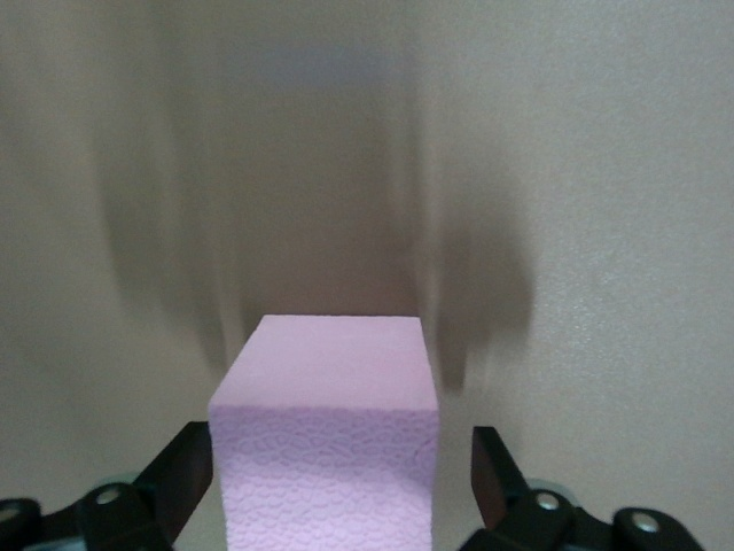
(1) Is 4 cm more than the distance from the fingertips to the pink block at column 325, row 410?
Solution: no
